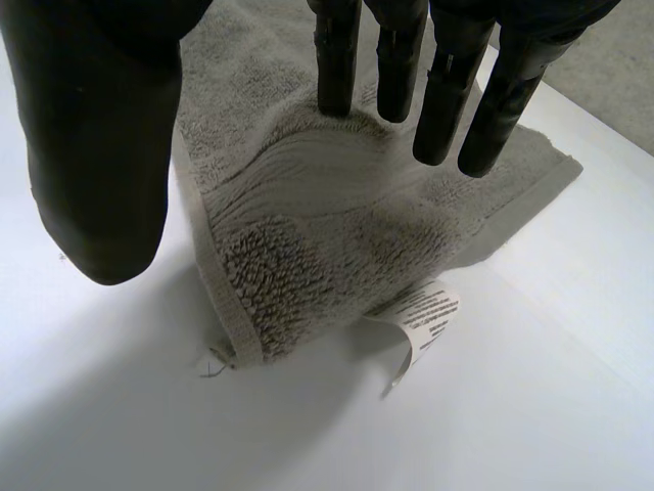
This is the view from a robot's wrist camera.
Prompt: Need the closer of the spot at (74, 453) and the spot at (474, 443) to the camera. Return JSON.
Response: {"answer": "spot at (74, 453)"}

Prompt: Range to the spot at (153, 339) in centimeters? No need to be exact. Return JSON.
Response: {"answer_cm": 22}

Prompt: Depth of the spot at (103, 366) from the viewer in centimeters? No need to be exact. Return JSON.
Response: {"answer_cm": 21}

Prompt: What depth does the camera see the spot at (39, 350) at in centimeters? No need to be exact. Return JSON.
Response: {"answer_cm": 20}

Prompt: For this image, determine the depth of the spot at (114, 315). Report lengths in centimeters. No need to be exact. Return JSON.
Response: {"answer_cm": 22}

